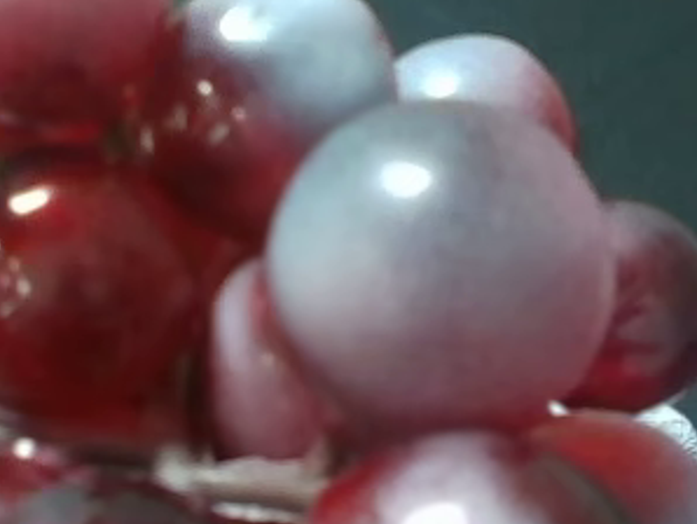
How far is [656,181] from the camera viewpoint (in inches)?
17.31

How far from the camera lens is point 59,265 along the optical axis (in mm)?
109

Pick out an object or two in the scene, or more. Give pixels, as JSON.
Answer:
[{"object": "grapes", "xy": [185, 408]}]

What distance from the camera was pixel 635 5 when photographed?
48.4cm

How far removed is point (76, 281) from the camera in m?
0.109
